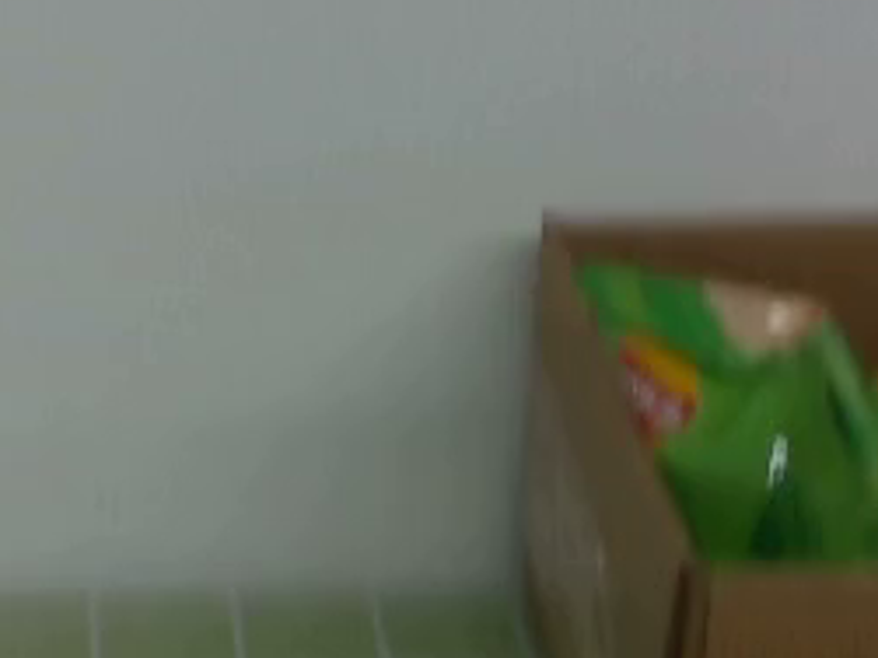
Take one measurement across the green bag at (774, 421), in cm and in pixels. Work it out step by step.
True size ≈ 5.6 cm
Endpoints: (674, 495), (855, 363)
Size in the image = √((855 - 674)² + (495 - 363)²) = 224 px
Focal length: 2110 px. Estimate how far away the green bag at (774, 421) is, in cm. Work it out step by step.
Depth = focal length · true size / size in the image = 2110 · 5.6 / 224 = 52.8 cm
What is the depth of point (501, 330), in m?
0.718
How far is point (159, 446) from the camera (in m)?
0.734
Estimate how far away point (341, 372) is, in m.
0.723
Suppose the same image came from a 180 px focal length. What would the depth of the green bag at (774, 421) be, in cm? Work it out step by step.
Depth = focal length · true size / size in the image = 180 · 5.6 / 224 = 4.5 cm
